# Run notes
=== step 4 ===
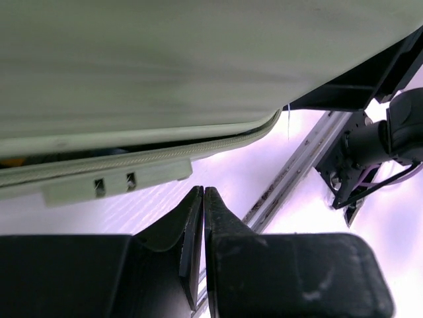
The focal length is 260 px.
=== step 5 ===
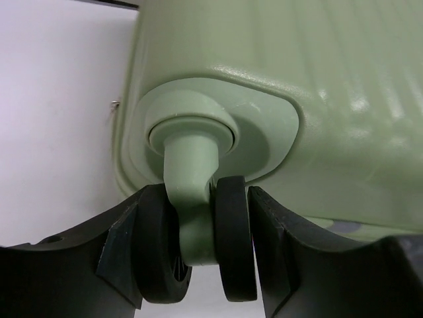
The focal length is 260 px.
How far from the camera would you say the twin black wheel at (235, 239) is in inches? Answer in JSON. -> {"answer_in": 4}
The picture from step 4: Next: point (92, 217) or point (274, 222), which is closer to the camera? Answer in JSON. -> {"answer": "point (92, 217)"}
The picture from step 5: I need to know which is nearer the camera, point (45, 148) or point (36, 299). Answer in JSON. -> {"answer": "point (36, 299)"}
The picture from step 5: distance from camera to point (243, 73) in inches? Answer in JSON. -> {"answer_in": 4}
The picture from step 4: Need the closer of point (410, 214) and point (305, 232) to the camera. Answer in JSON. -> {"answer": "point (305, 232)"}
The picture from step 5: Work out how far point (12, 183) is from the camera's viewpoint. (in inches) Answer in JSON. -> {"answer_in": 11}
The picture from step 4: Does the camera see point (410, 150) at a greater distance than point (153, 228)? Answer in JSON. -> {"answer": true}
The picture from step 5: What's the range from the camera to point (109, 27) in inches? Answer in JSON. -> {"answer_in": 17}
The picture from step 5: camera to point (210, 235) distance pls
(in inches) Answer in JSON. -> {"answer_in": 4}
